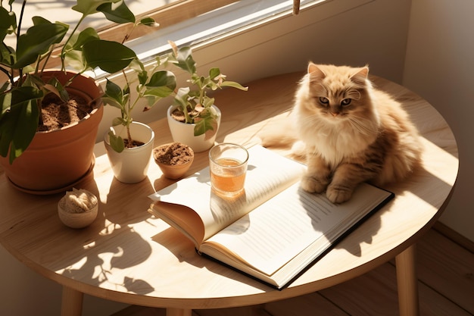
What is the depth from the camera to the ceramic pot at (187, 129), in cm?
136.8
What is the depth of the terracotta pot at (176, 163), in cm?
128.9
